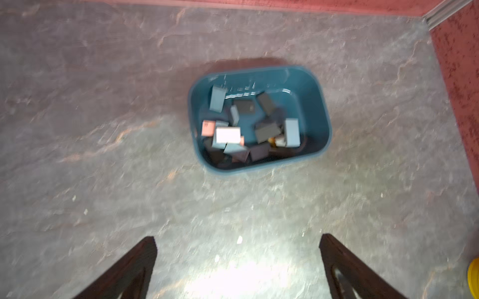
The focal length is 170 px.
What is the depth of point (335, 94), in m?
0.40
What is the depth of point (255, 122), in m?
0.35
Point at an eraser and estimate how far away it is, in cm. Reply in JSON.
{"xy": [218, 92], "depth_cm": 31.0}
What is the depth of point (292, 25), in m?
0.41
